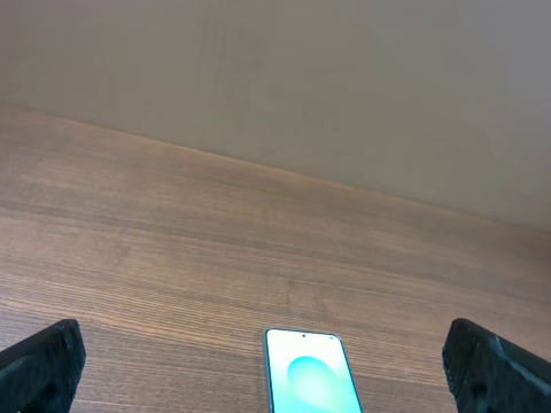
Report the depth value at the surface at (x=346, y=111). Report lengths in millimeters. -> 588
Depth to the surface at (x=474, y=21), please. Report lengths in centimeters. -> 52.7
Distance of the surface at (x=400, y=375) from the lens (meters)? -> 0.321
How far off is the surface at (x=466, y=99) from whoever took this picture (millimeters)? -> 584
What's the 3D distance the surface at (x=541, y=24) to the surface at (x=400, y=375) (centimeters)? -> 53.0
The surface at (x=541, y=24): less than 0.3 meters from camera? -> no
